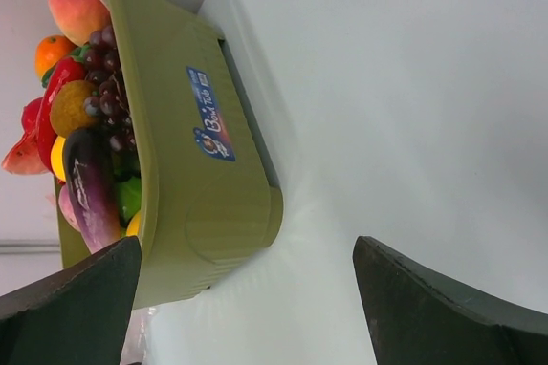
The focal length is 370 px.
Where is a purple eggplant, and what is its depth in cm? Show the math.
Pixel: (87, 164)
Endpoints: (69, 193), (114, 186)
Apparent span = √((114 - 69)² + (193 - 186)²) = 46 px
Physical span ≈ 3.9 cm
Distance = focal length × physical span / apparent span = 370 × 3.9 / 46 = 31.4 cm
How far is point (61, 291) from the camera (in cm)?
9.0
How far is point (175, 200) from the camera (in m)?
0.287
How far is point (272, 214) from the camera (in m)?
0.354
